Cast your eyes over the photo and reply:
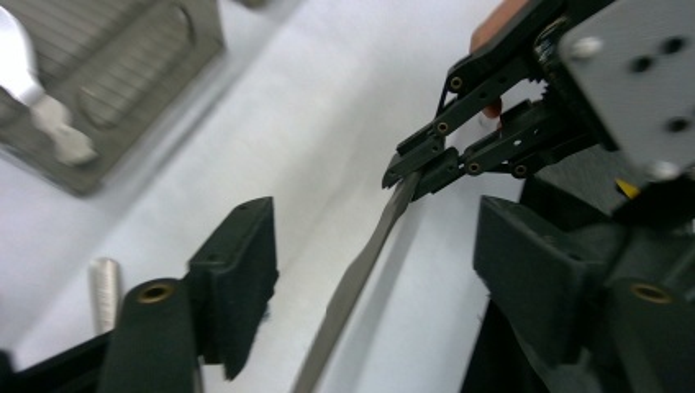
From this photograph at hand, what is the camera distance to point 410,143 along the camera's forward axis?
19.2cm

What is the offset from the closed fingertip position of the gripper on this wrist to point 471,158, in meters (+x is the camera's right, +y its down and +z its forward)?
(0.055, -0.028, 0.072)

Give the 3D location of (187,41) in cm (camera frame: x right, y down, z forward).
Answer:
(-10.0, -9.8, 22.2)

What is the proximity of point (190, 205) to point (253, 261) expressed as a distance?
158 mm

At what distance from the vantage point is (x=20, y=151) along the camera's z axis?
6.28 inches

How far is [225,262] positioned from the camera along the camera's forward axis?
0.069 meters

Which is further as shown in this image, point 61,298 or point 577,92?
point 61,298

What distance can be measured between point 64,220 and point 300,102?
0.164m

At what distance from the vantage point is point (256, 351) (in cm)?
19.2

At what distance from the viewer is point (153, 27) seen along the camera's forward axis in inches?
7.46

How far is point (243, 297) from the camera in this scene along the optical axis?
2.91 inches

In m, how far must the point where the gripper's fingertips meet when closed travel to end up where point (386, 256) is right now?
0.115

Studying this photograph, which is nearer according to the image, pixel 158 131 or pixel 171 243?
pixel 171 243

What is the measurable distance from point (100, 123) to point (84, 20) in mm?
128

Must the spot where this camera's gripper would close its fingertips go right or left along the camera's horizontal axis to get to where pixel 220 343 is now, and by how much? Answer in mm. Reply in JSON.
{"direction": "left", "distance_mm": 34}

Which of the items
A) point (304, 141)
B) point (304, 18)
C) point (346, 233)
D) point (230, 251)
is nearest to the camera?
point (230, 251)

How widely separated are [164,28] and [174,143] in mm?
69

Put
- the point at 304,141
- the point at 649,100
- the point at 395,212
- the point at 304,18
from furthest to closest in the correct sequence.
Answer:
the point at 304,18 > the point at 304,141 > the point at 395,212 > the point at 649,100

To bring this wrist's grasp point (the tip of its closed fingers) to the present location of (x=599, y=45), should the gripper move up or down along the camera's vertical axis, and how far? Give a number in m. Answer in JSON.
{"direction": "up", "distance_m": 0.051}

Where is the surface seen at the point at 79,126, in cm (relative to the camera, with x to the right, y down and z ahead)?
(-13.5, -3.5, 17.8)

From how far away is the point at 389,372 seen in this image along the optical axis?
0.648ft

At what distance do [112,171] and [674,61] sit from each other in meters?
0.265

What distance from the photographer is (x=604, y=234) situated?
11.82 inches

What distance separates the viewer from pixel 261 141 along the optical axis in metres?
0.243

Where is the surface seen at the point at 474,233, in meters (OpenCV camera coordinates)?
(0.085, 0.024, 0.239)

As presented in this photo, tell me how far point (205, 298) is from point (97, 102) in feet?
0.546
